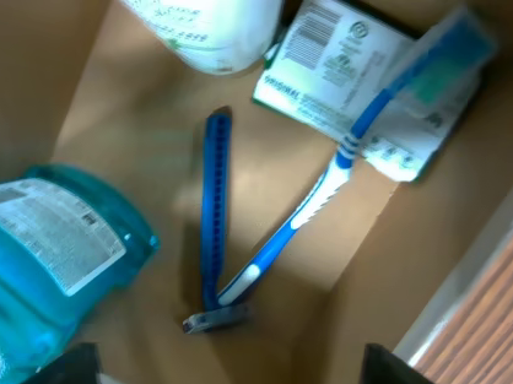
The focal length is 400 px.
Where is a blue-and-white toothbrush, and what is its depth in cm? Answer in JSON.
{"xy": [454, 49], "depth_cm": 14.7}
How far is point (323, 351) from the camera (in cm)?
19.3
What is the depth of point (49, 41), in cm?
17.6
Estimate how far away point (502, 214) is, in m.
0.117
